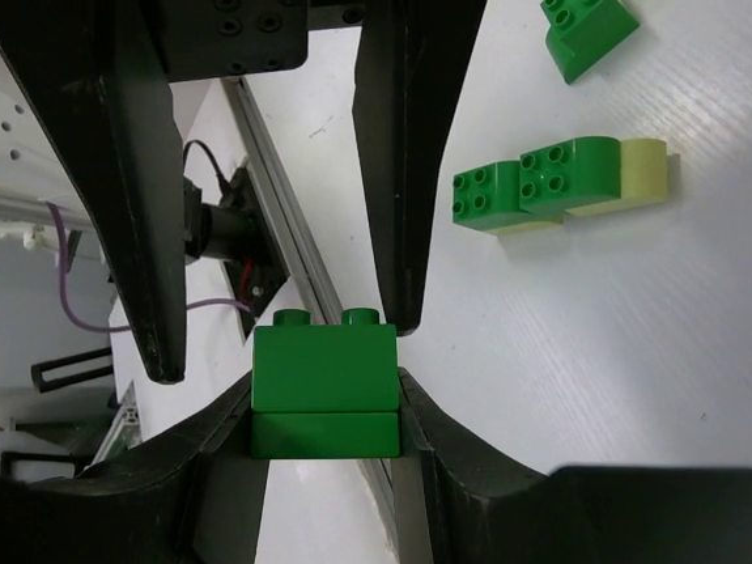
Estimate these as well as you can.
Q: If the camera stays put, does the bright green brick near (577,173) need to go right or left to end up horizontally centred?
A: left
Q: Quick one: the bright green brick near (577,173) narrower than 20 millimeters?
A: no
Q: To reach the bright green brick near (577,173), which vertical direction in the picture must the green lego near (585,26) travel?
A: down
